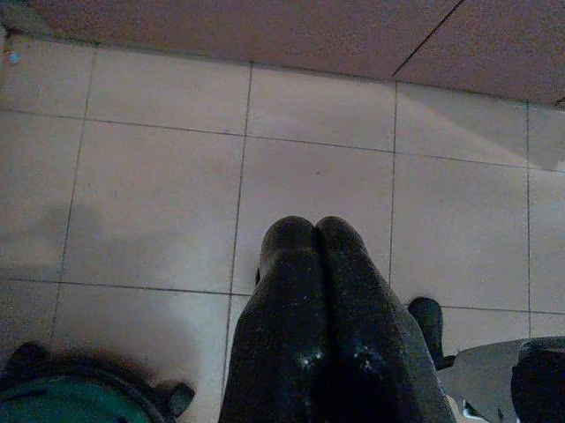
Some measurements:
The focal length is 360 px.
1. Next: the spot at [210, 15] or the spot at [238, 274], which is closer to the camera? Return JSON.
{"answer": "spot at [210, 15]"}
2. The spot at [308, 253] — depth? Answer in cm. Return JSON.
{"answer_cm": 7.6}
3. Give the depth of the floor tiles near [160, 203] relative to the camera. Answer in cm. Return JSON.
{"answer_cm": 64.7}
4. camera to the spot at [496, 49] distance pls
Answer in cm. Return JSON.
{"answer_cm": 56.5}
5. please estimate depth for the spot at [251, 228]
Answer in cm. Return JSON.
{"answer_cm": 66.1}
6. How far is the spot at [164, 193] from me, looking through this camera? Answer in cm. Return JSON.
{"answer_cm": 64.9}
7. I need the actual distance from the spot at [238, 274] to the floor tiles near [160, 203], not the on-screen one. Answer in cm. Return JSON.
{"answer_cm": 19.3}
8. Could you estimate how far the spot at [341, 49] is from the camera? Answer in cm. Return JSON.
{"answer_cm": 60.4}
